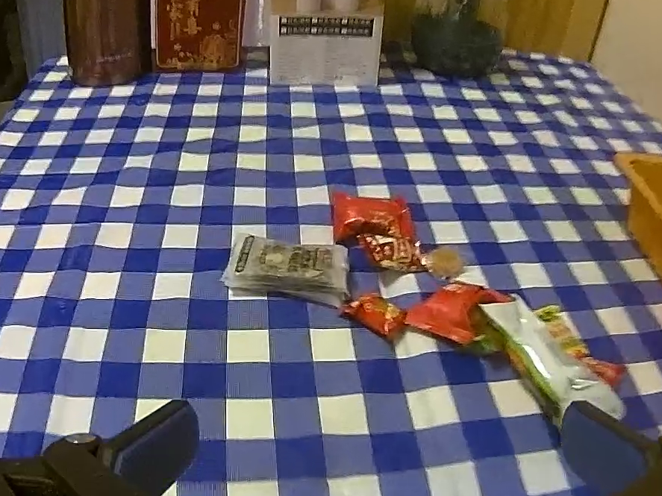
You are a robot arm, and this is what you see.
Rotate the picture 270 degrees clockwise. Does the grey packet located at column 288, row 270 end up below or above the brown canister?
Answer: above
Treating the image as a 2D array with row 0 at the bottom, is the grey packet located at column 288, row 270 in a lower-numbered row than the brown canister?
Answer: yes
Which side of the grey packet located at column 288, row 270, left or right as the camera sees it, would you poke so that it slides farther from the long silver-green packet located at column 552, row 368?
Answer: right
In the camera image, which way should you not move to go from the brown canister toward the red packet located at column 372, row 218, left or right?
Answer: left
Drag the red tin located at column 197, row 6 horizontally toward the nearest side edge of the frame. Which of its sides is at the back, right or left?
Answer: right
